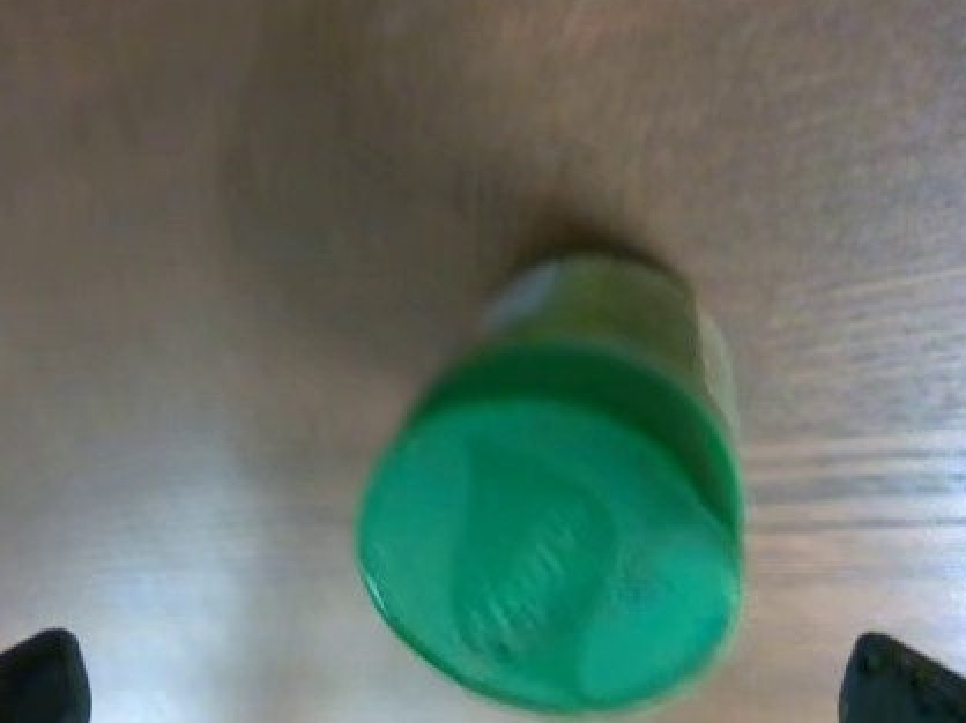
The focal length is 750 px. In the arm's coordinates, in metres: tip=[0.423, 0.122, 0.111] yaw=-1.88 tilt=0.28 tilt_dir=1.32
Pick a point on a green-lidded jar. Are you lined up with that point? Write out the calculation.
Green-lidded jar: pixel (551, 513)
Spot straight below the gripper: (509, 534)
Error right in the image ≈ 0.006 m
Error up in the image ≈ 0.004 m
Image right, in the arm's axes = (cos(yaw), sin(yaw)) = (cos(-1.88), sin(-1.88)) = (-0.304, -0.953)
Image up, in the arm's axes = (-sin(yaw), cos(yaw)) = (0.953, -0.304)
Move = error right * image right + error up * image up = 0.006 * (-0.304, -0.953) + 0.004 * (0.953, -0.304) = (0.002, -0.007) m
New position = tip + move = (0.423, 0.122) + (0.002, -0.007) = (0.425, 0.115) m
Distance to move = sqrt(0.002^2 + (-0.007)^2) = 0.007 m
Lined up (within 0.02 m)? 0.007 < 0.02, so yes
